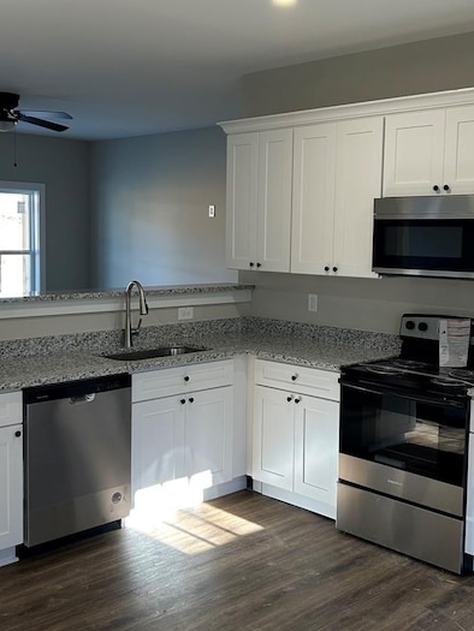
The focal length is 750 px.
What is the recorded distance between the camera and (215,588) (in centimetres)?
330

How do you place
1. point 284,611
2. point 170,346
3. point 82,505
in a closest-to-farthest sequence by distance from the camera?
point 284,611 → point 82,505 → point 170,346

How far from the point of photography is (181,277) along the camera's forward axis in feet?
27.3

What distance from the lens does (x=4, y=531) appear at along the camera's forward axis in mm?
3437

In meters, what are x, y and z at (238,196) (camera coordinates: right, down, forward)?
(0.01, -0.76, 4.71)

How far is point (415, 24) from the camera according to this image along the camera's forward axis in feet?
12.1

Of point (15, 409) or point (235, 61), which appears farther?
point (235, 61)

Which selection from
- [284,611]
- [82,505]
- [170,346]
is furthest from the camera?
[170,346]

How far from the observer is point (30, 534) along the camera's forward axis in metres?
3.53

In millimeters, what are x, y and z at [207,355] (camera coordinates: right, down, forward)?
(-164, 222, 4205)

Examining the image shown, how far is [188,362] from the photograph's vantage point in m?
4.08

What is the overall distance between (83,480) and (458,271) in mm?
2082

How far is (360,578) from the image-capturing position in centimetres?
341

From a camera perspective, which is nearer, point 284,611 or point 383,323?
point 284,611

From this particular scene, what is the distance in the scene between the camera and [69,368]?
3.75m

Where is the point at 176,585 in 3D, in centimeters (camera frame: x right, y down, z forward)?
(-27, 119, 332)

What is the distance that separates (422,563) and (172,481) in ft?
4.52

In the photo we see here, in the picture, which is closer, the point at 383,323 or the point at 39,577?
the point at 39,577

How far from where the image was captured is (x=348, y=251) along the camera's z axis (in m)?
4.11

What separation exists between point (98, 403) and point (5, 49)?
2.30 meters

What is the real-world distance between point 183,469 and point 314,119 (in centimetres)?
210

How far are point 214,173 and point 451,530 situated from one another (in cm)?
520

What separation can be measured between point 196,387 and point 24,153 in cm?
564
